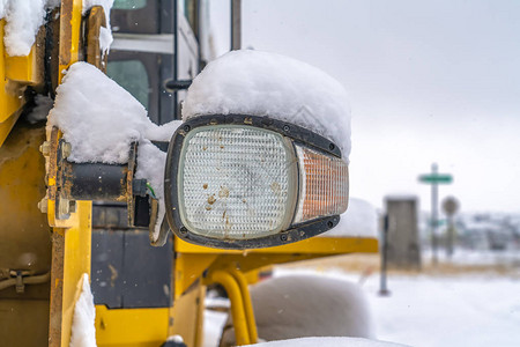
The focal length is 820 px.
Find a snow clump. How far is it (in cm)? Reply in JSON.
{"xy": [110, 125], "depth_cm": 135.3}
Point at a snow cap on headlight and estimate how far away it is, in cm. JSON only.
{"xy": [272, 94], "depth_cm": 127.2}
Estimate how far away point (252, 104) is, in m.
1.264
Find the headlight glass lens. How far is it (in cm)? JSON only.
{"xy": [236, 182], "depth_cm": 124.9}
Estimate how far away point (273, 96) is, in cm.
127.1
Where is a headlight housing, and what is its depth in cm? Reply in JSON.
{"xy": [252, 182], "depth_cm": 125.2}
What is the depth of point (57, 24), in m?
1.416
